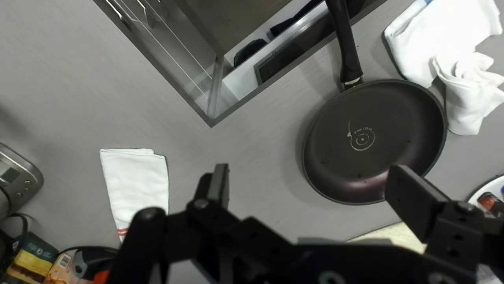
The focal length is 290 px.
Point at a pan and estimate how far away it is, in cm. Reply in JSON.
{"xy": [378, 127], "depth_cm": 66.9}
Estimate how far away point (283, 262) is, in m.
0.080
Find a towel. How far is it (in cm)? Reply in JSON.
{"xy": [135, 169], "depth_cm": 69.8}
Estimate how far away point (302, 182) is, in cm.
74.3
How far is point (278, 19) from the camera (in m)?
1.382
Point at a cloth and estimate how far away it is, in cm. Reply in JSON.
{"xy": [475, 97], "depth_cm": 63.3}
